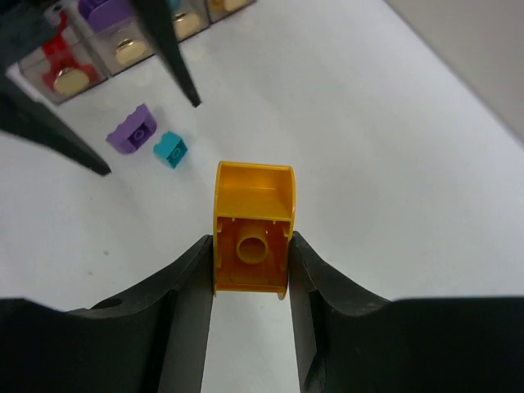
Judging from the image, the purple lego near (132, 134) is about 59 mm long.
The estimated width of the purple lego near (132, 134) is 36 mm.
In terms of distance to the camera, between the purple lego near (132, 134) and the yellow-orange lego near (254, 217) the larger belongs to the purple lego.
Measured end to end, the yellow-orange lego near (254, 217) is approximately 55 mm.
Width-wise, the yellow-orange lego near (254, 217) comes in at 32 mm.
